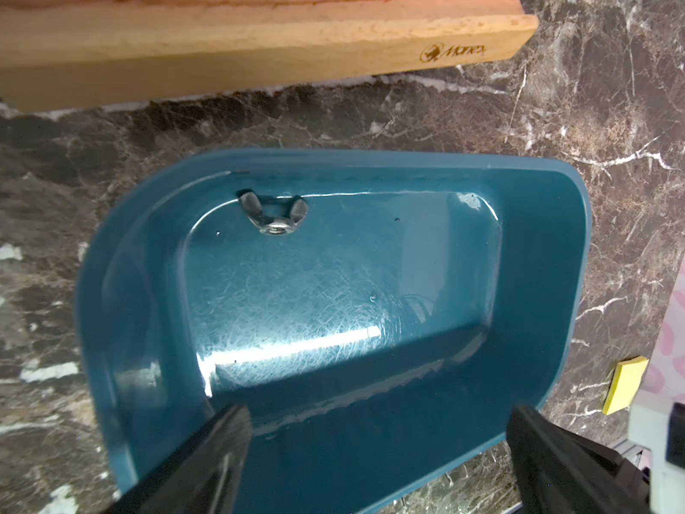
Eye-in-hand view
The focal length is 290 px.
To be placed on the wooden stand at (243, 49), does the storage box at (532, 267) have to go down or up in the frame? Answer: up
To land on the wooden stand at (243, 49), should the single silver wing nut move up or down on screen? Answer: up
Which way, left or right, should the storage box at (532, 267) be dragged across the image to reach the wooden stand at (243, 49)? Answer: left
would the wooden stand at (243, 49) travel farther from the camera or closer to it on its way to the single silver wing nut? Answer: farther
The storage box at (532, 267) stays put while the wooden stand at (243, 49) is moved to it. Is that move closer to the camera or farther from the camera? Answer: farther
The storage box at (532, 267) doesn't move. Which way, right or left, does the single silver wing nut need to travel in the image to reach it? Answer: right
